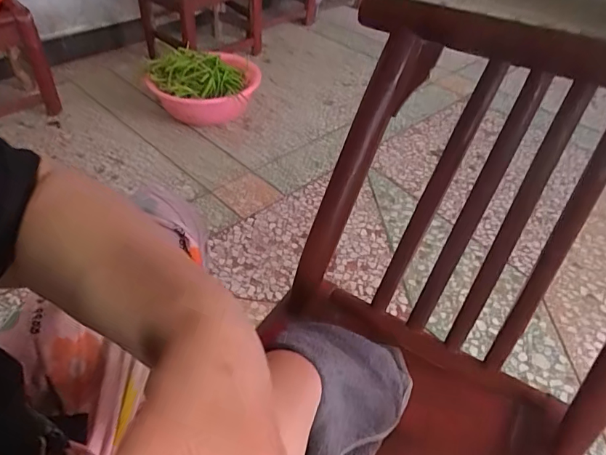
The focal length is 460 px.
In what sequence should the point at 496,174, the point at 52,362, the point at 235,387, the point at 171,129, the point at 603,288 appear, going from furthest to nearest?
the point at 171,129, the point at 603,288, the point at 496,174, the point at 52,362, the point at 235,387

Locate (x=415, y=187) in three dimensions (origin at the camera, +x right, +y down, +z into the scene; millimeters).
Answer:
(330, -119, 1346)

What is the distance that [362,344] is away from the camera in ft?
1.67

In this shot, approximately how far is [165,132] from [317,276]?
990 mm

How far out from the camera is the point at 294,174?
132.2cm

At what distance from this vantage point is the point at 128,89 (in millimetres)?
1587

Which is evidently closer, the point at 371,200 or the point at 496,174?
the point at 496,174

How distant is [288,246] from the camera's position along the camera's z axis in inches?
43.87

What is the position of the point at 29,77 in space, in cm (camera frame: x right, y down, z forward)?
(-92.3, -50.6, 154.3)

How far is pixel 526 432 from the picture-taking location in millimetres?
495

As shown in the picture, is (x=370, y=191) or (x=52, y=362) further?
(x=370, y=191)

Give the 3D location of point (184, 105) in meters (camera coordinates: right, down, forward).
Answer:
(-0.381, -0.392, 1.466)

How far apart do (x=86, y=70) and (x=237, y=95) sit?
68.5cm

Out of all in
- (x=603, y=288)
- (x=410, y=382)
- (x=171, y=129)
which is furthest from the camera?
(x=171, y=129)

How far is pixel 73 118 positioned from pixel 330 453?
1.44 meters

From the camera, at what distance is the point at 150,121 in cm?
145.9

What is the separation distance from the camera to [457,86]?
6.789 feet

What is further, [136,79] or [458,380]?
[136,79]

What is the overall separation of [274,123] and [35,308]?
1.13m

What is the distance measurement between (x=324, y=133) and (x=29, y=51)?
0.90 metres

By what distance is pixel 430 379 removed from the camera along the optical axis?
54.8cm

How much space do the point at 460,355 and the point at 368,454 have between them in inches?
6.87

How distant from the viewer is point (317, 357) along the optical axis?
1.299 ft
